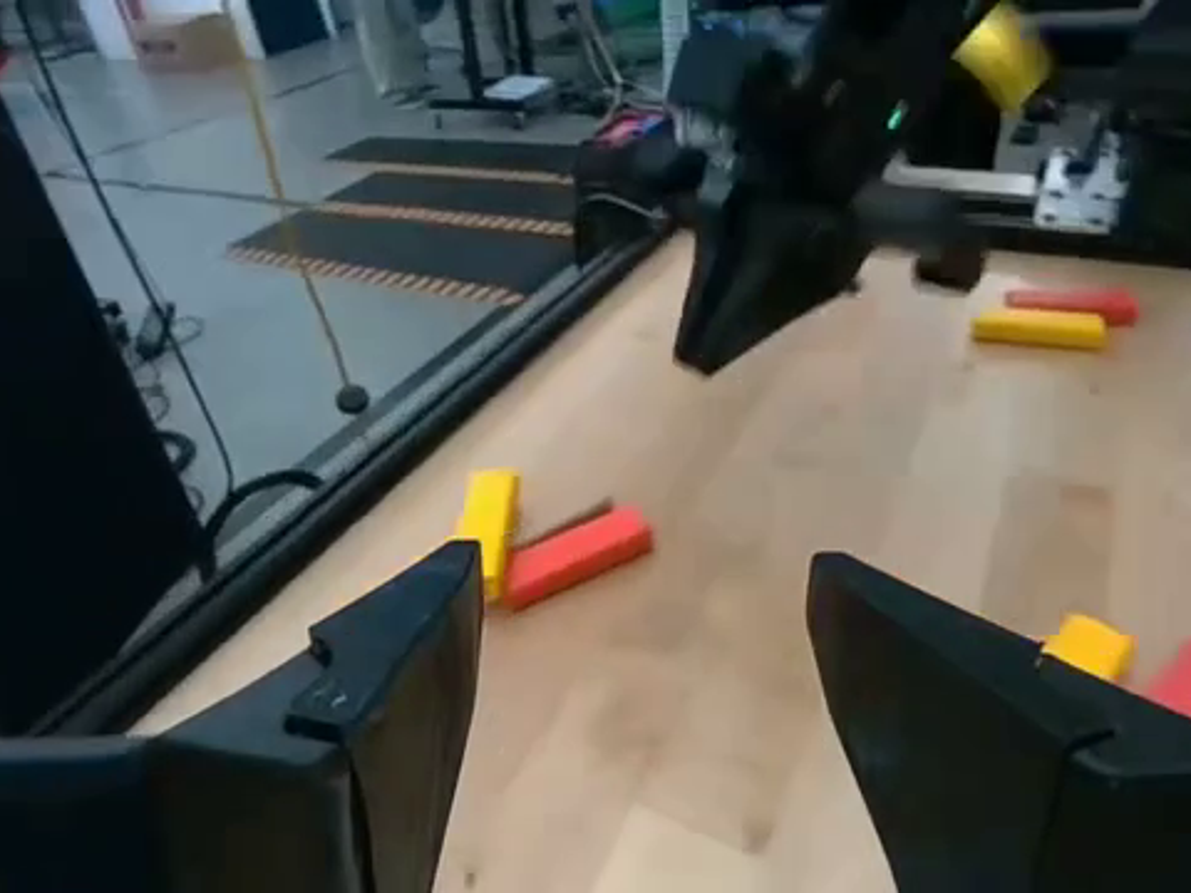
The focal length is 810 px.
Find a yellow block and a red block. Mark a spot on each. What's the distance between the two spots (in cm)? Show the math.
Yellow block: pixel (1088, 643), depth ~ 30.7 cm
Red block: pixel (609, 542), depth ~ 38.2 cm
Difference in the image plane ~ 18.6 cm
Depth difference = 38.2 - 30.7 = 7.5 cm
Distance = sqrt(difference in the image plane**2 + depth difference**2) = sqrt(18.6**2 + 7.5**2) = 20.1 cm
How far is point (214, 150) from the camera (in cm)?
442.2
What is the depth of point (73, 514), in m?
1.36
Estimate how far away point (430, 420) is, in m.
0.48
